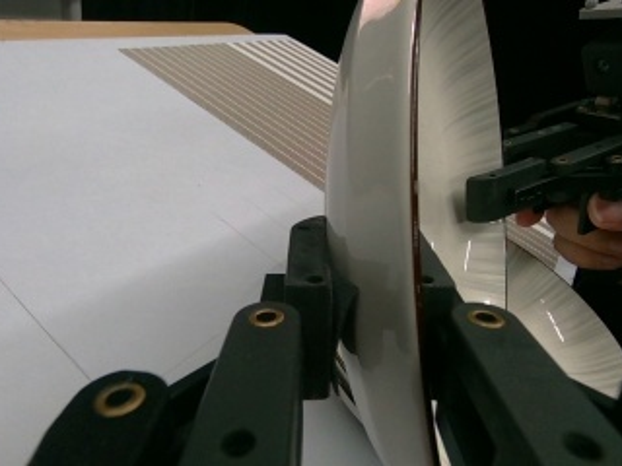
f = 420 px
Pick the farther one: pixel 323,290 or pixel 2,276.
a) pixel 2,276
b) pixel 323,290
-> a
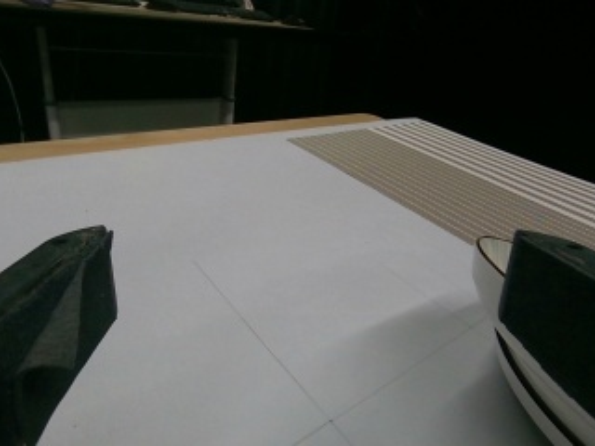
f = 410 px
Pick the farther one: pixel 56,311 or pixel 330,300.
a) pixel 56,311
b) pixel 330,300
-> b
